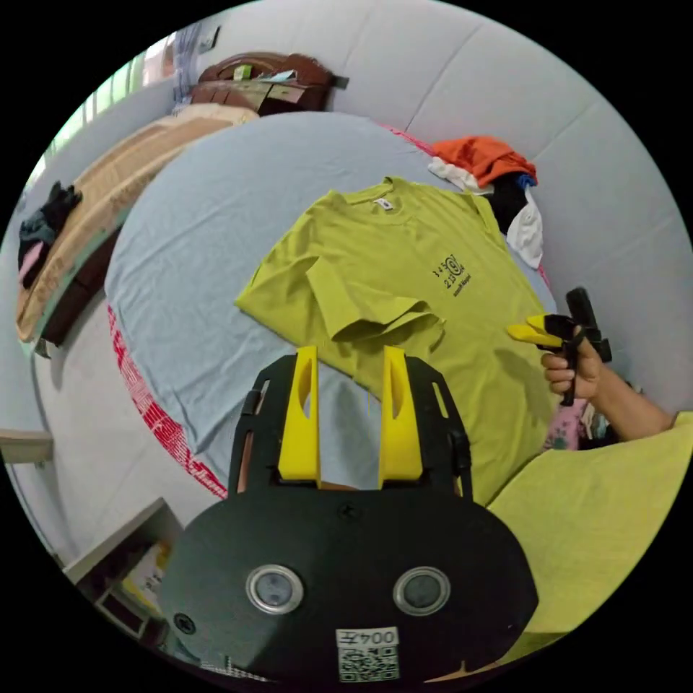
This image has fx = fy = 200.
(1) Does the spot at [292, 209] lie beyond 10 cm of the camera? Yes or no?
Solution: Yes
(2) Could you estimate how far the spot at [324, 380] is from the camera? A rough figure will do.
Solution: 23 cm
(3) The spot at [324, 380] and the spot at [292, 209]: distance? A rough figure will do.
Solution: 28 cm
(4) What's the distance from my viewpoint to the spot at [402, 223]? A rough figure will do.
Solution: 33 cm
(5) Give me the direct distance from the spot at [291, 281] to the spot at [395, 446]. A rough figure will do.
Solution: 23 cm
